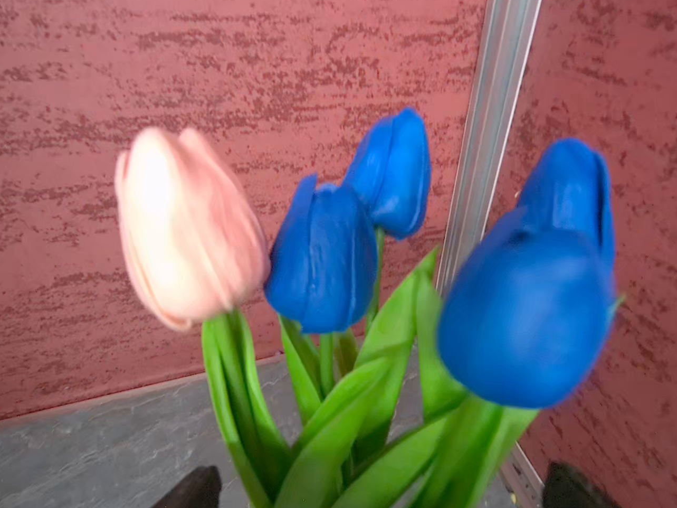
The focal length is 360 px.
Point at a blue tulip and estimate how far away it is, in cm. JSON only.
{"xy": [318, 287], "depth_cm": 9.8}
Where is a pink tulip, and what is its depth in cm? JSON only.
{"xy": [191, 234], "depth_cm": 8.4}
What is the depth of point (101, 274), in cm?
33.4
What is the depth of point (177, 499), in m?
0.081
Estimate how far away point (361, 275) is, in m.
0.104
